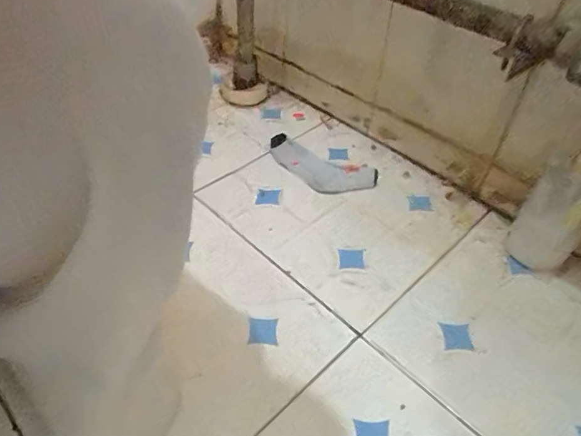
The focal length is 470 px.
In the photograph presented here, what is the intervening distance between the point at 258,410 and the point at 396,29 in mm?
523

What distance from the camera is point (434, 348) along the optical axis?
0.50 metres

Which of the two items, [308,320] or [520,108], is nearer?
[308,320]

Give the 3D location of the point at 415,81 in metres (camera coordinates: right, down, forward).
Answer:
(0.176, -0.192, 0.661)

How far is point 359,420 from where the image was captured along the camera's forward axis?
43.5cm

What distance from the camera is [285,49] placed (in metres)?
0.82

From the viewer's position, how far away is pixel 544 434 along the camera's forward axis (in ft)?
1.43

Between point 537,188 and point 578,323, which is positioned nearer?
point 578,323

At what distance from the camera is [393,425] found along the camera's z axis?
432 millimetres

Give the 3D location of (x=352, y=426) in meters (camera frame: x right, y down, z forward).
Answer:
(0.057, 0.191, 0.432)

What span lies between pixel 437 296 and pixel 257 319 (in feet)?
0.69

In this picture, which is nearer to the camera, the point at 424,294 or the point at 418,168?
the point at 424,294

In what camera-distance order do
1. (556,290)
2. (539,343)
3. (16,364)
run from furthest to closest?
(556,290) → (539,343) → (16,364)

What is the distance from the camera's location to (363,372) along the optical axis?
0.47 metres

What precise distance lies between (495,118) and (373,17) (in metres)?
0.23

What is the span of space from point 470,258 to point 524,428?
214 millimetres

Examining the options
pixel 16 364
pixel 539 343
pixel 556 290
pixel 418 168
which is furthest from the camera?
pixel 418 168

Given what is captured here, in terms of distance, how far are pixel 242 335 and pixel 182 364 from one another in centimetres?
6.9

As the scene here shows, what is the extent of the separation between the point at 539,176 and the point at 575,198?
52 millimetres

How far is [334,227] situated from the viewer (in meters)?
0.61

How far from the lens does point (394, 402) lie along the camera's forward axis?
0.45 meters

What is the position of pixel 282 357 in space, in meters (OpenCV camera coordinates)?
(-0.009, 0.142, 0.478)

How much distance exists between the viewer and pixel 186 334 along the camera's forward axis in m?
0.48
